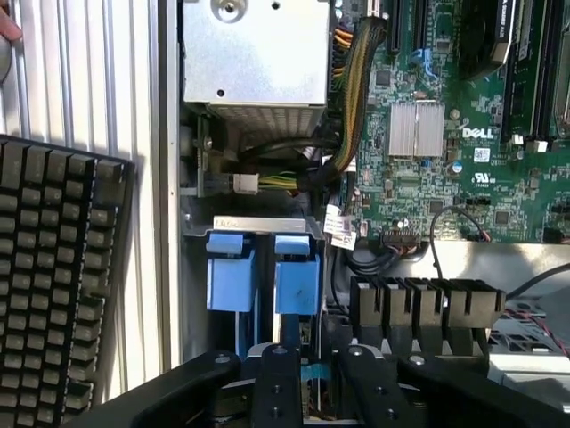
What depth would a depth sensor at the camera report for the surface at (486, 106)?
about 29.3 cm
In terms of distance from the camera, by what margin does the surface at (161, 71) exceed the surface at (200, 184)?
about 13.8 cm
How far into the scene is the surface at (41, 364), counting from the camera?
about 31.7 cm
please estimate depth for the surface at (359, 190)
about 29.8 cm
Give an estimate of the distance between the surface at (161, 71) and the surface at (31, 291).
about 23.0 cm
Range to the surface at (31, 291)?
about 31.1 cm
Give me the direct distance from the surface at (331, 140) to the surface at (486, 106).
about 15.7 cm
Tell me how far into the scene the surface at (331, 140) sits, measured from the camera.
about 23.3 cm
